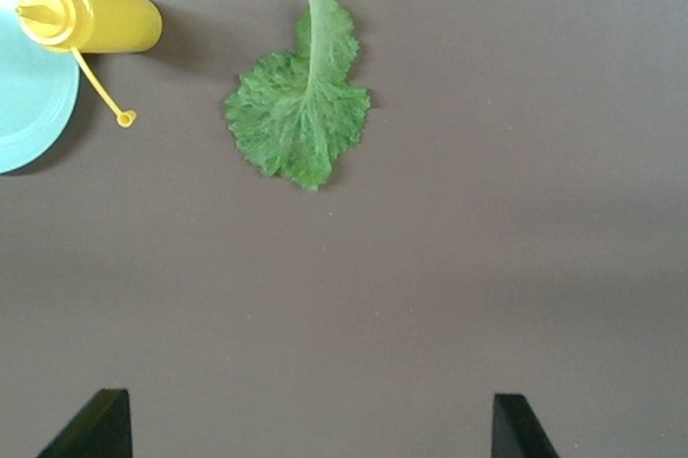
depth reading for the yellow squeeze bottle: 38.5 centimetres
vertical error from the gripper axis to the yellow squeeze bottle, wrist view: Up 13.8 centimetres
